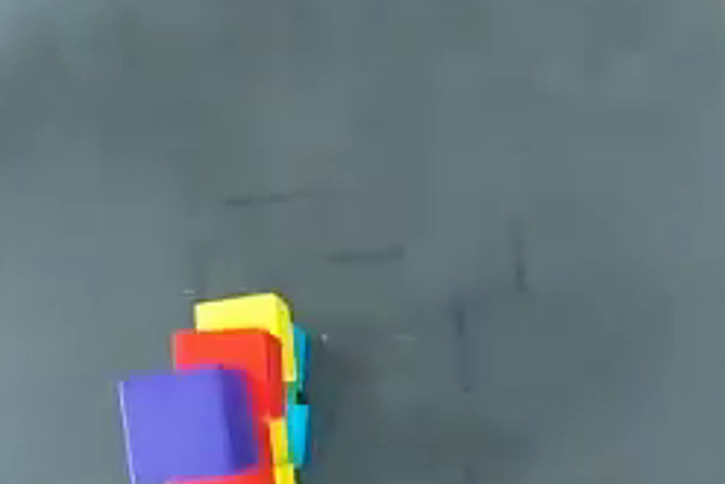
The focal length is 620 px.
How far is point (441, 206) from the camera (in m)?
0.31
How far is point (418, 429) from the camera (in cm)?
29.1
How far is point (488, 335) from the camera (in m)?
0.29
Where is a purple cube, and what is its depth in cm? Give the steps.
Pixel: (186, 420)
Endpoints: (123, 434), (254, 414)
Apparent size = √((254 - 123)² + (434 - 414)²) = 133 px
True size ≈ 3.5 cm
Distance from the camera = focal length × true size / apparent size = 620 × 3.5 / 133 = 16.3 cm
